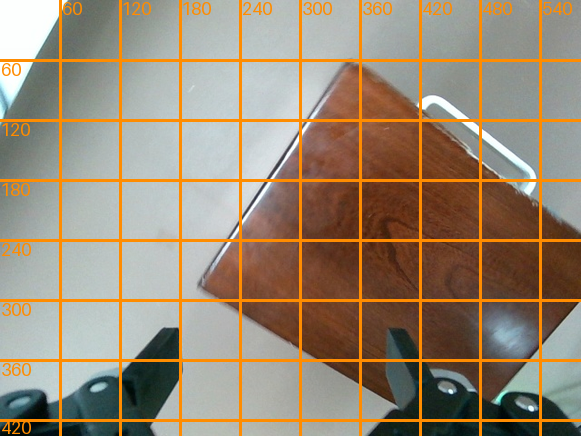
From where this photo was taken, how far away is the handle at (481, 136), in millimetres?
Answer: 382mm
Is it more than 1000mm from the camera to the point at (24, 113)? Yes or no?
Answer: No
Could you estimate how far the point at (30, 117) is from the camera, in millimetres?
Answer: 506mm
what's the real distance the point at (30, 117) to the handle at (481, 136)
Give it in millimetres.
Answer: 604mm
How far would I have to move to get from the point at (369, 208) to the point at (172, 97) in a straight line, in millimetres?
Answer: 344mm
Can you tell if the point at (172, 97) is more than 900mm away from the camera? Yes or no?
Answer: No
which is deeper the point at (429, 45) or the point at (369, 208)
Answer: The point at (429, 45)
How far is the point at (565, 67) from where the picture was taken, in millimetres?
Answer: 519mm
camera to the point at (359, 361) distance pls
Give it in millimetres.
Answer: 369mm
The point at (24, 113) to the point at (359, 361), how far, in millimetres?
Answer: 567mm
